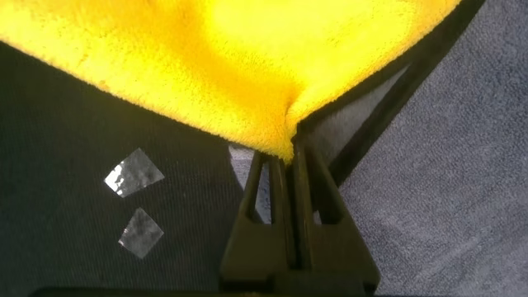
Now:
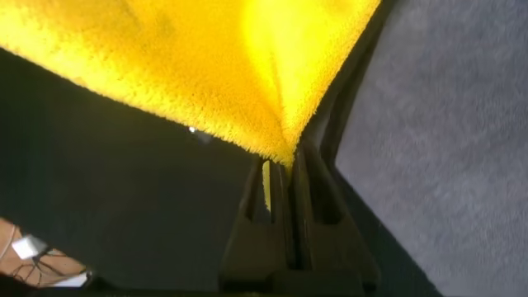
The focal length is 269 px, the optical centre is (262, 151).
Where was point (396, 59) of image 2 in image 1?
[379, 152]
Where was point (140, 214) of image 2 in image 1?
out of view
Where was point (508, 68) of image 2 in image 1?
[508, 162]
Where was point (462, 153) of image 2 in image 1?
[457, 255]
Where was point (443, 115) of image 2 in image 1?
[435, 216]
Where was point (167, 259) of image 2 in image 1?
out of view
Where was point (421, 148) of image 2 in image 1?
[410, 252]
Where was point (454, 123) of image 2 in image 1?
[448, 224]
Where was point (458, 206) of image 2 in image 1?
out of view
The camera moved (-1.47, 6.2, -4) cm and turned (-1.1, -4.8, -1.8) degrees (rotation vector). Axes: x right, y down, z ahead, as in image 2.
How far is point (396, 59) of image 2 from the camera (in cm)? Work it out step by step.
Match in image 1: (379, 152)
Lens distortion: small
Corrected for the turn = (379, 152) rotated by (1.1, 4.8, 1.8) degrees = (407, 151)
Parallax in y = 151 − 59 = 92 px
Pixels from centre = 151 − 151 = 0 px
Depth = (focal length × move down − pixels from centre × move ahead) / parallax = (269 × 6.2 − 0 × (-4)) / 92 = (1667.8 − 0) / 92 = 1667.8 / 92 = 18.1 cm
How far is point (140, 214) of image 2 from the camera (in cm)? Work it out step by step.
Match in image 1: out of view, so can't triangulate
Depth by eye ≈ 22.1 cm
